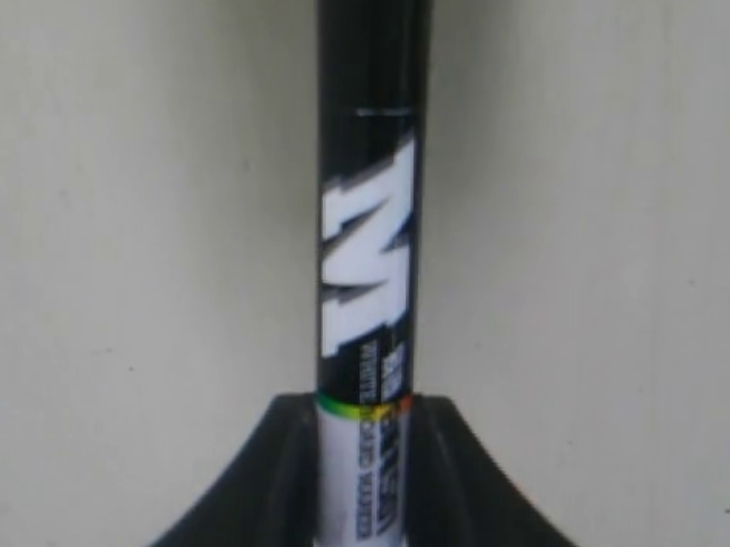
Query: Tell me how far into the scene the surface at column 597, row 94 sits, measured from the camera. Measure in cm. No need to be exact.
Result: Approx. 16 cm.
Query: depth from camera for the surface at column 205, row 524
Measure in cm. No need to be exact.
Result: Approx. 8 cm.
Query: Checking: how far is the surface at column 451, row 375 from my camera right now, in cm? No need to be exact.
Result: Approx. 19 cm.
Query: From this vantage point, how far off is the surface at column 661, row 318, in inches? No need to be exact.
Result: Approx. 7 in.
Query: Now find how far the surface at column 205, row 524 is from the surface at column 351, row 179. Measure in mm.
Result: Approx. 42 mm.
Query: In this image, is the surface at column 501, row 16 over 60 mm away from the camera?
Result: Yes.
